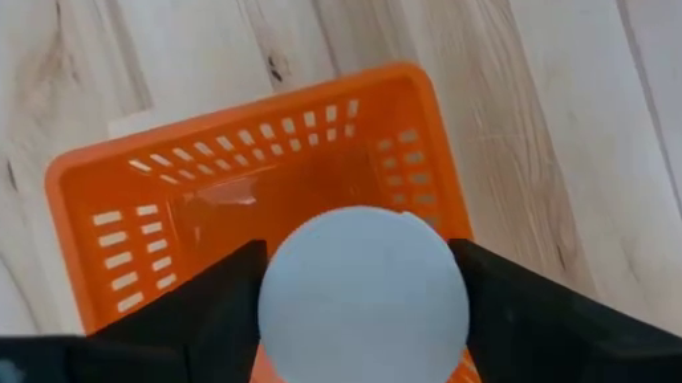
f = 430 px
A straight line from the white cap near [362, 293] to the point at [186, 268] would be 5 inches long.
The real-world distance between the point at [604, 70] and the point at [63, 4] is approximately 9 inches.
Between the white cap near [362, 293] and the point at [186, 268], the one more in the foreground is the white cap near [362, 293].
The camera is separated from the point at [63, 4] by 7 inches.
